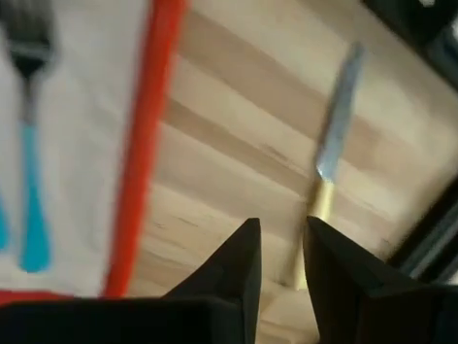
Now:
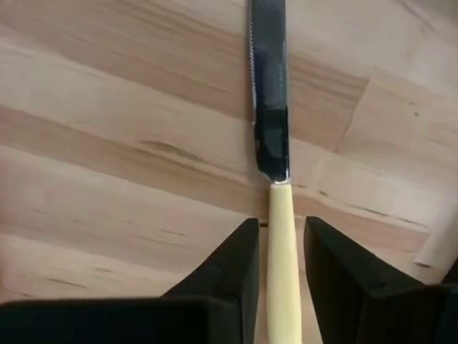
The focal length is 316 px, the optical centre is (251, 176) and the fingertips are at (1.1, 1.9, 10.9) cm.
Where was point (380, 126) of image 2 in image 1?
[382, 159]
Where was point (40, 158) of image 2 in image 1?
[200, 144]
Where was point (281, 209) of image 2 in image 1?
[325, 197]
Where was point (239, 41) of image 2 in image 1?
[325, 100]
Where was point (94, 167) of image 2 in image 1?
[230, 155]
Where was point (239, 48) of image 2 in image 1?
[324, 103]
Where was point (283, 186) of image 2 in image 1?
[328, 183]
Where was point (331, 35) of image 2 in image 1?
[371, 107]
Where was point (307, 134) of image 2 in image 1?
[347, 157]
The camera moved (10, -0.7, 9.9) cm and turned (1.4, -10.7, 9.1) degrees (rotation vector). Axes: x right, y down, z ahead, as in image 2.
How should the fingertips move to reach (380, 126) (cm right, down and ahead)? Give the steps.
Same point in image 1: (382, 159)
Lens distortion: small
With the camera's turn undone = (382, 159) rotated by (-1.4, 10.7, -9.1) degrees = (453, 138)
Disparity in x = 453 - 380 = 73 px
Pixels from centre = 453 - 251 = 202 px
Depth = (focal length × move right - pixels from centre × move ahead) / disparity = (316 × 10 - 202 × 9.9) / 73 = (3160 - 1999.8) / 73 = 1160.2 / 73 = 15.9 cm
Right of the camera = (x - centre x) × depth / focal length = (380 - 251) × 15.9 / 316 = 6.5 cm
Down from the camera = (y - centre y) × depth / focal length = (126 - 176) × 15.9 / 316 = -2.5 cm
From the fingertips = (right, down, depth) - fingertips = (6.5, -2.5, 15.9) - (1.1, 1.9, 10.9) = (5.4, -4.4, 5.0) cm
Would the fingertips close on that exact spot? no
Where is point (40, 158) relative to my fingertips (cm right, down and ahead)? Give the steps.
Same point in image 1: (200, 144)
Lens distortion: small
With the camera's turn undone = (200, 144) rotated by (-1.4, 10.7, -9.1) degrees = (256, 156)
Disparity in x = 256 - 40 = 216 px
Pixels from centre = 256 - 251 = 5 px
Depth = (focal length × move right - pixels from centre × move ahead) / disparity = (316 × 10 - 5 × 9.9) / 216 = (3160 - 49.5) / 216 = 3110.5 / 216 = 14.4 cm
Right of the camera ≈ -9.8 cm
Down from the camera ≈ -0.8 cm
From the fingertips = (right, down, depth) - fingertips = (-9.8, -0.8, 14.4) - (1.1, 1.9, 10.9) = (-10.9, -2.7, 3.5) cm
Would the fingertips close on that exact spot? no
